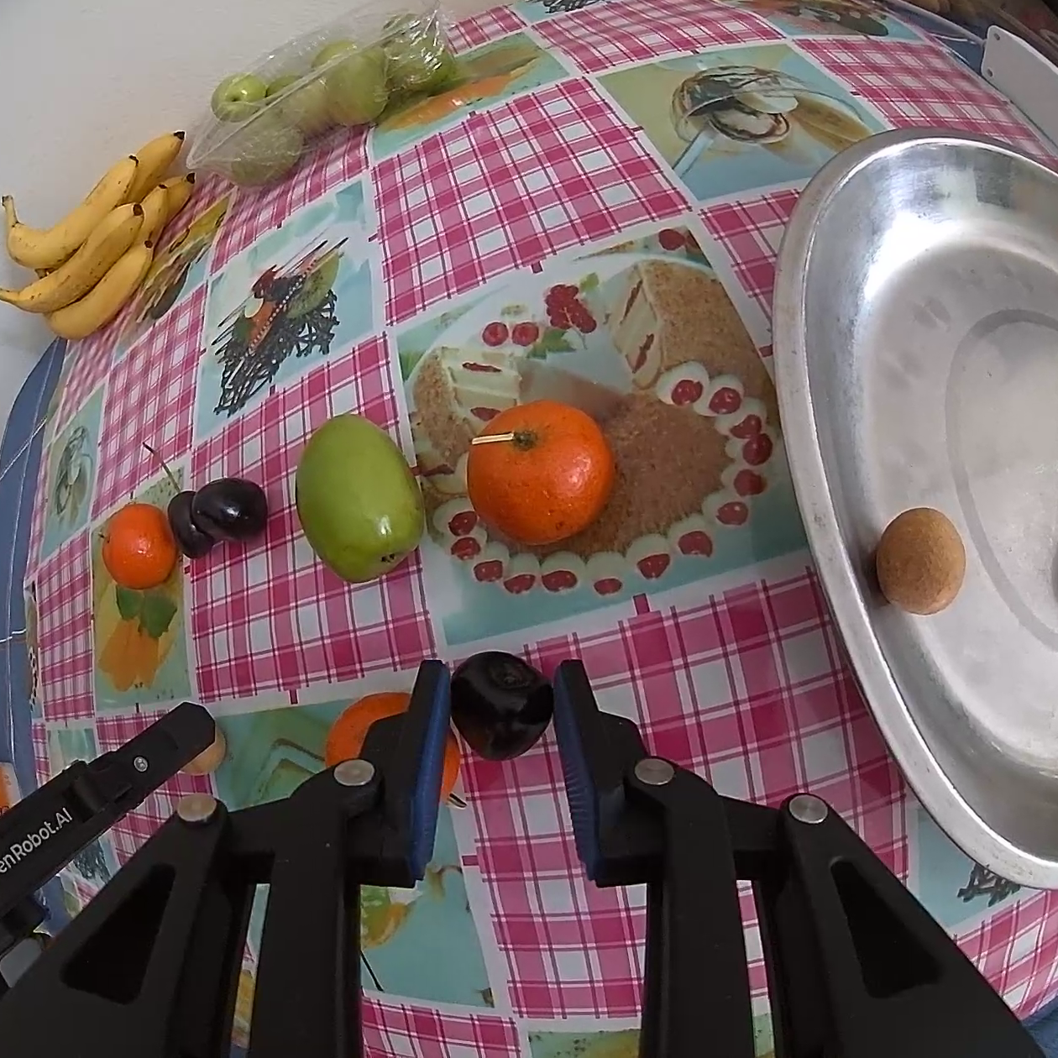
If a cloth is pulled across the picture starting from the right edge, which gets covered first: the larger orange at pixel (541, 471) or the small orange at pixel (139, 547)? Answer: the larger orange
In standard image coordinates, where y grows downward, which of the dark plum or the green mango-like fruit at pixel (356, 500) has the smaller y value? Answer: the green mango-like fruit
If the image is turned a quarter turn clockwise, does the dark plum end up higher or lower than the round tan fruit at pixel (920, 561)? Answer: higher
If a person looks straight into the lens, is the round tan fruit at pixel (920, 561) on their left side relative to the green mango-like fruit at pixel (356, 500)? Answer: yes
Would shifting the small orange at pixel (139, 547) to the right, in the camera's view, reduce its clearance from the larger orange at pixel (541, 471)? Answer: yes
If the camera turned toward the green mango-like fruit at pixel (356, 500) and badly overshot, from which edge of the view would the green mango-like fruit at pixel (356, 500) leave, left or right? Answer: right
